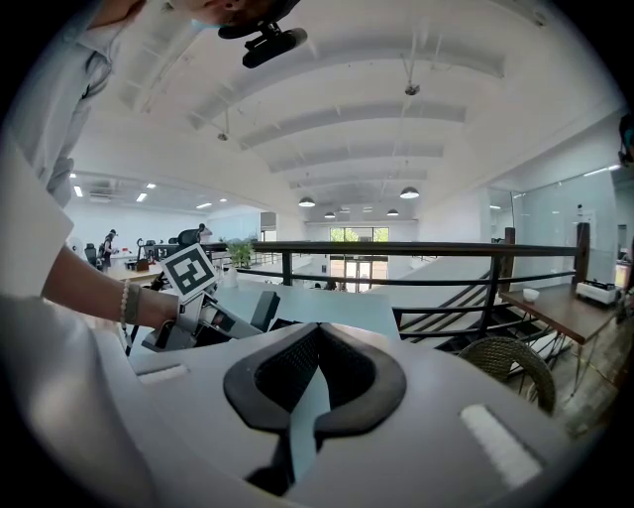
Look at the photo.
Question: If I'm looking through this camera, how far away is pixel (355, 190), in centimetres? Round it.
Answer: Roughly 572 centimetres.

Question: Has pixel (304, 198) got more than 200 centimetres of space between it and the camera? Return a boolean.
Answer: true

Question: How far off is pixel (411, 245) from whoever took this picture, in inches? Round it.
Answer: Roughly 29 inches from the viewpoint.

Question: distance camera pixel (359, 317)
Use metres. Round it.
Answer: 0.52 metres or so.

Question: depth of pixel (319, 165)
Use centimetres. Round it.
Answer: Looks like 448 centimetres.

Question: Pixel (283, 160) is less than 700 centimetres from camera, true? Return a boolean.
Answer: true

